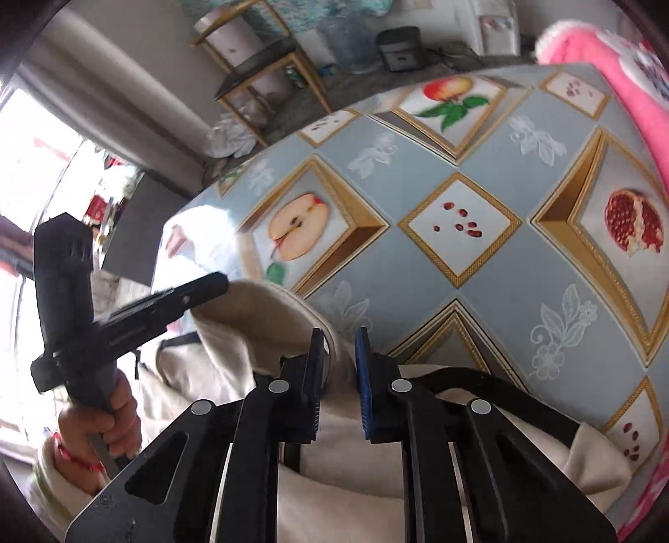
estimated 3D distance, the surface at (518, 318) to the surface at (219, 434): 6 in
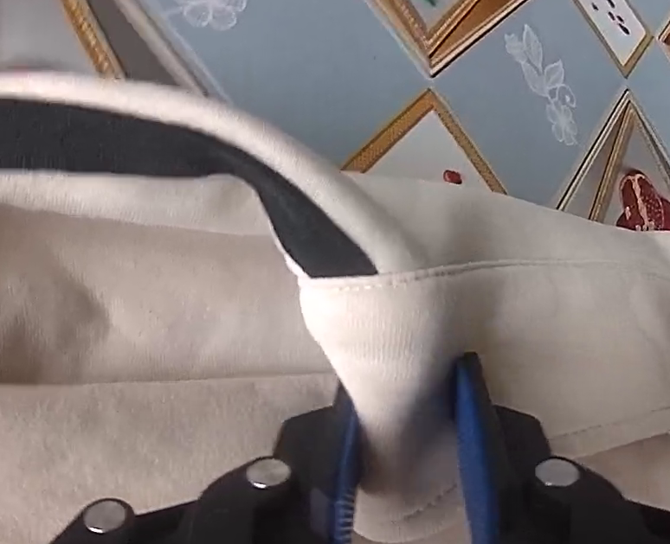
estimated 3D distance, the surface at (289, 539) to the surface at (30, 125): 3 in
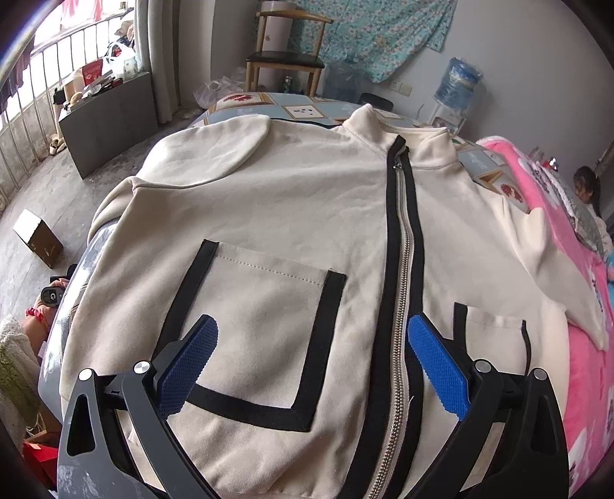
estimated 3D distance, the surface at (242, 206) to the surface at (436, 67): 75 in
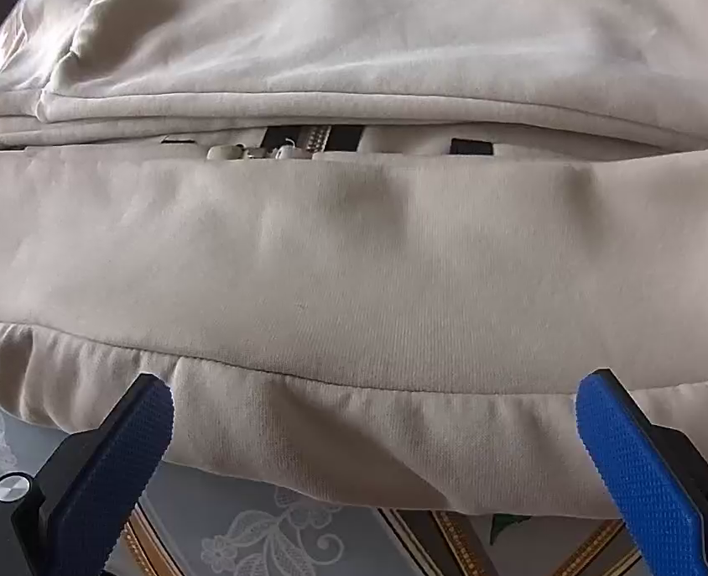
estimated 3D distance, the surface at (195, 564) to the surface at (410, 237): 5 in
